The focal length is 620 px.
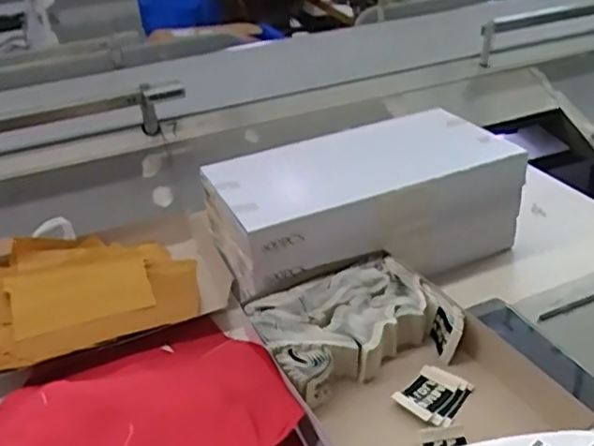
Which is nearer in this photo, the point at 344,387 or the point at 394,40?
the point at 344,387

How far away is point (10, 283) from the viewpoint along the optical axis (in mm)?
673

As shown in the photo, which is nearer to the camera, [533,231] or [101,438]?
[101,438]

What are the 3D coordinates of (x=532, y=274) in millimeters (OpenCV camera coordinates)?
(262, 57, 696)

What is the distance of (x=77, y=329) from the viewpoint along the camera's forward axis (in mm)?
621

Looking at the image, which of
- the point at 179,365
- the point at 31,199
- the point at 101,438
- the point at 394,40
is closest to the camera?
the point at 101,438

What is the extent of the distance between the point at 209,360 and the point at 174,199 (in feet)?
1.861

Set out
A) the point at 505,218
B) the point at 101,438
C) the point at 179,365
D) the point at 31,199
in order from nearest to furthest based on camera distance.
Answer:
the point at 101,438 → the point at 179,365 → the point at 505,218 → the point at 31,199

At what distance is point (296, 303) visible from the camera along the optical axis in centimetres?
57.3

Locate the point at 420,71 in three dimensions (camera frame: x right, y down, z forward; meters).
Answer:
(0.261, -0.320, 1.324)

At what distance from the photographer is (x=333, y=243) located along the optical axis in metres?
0.599

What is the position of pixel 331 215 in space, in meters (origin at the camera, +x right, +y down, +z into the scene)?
(0.032, -0.007, 0.578)

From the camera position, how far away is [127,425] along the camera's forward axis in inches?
17.74

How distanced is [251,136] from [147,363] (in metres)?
0.654

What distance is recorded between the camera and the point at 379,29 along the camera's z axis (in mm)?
1728

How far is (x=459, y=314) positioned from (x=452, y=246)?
13.3 cm

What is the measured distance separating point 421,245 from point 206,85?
2.285 feet

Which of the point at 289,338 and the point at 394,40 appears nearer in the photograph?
the point at 289,338

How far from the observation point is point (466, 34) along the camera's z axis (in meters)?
1.927

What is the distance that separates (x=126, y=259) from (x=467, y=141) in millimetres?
404

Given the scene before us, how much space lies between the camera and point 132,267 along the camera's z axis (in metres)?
0.683

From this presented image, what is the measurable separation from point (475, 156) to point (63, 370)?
472 mm

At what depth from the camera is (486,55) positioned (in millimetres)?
1409
